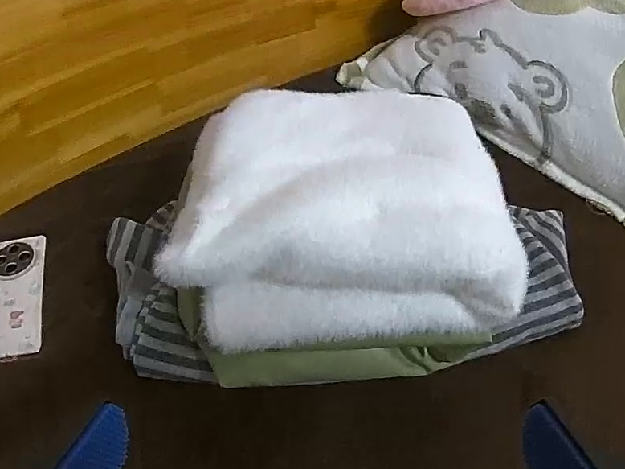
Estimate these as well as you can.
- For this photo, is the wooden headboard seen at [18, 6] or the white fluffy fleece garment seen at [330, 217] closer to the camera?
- the white fluffy fleece garment
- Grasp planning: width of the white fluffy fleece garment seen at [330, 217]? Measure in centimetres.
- about 26.3 cm
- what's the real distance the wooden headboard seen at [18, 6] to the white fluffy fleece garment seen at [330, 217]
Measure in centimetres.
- about 44.8 cm
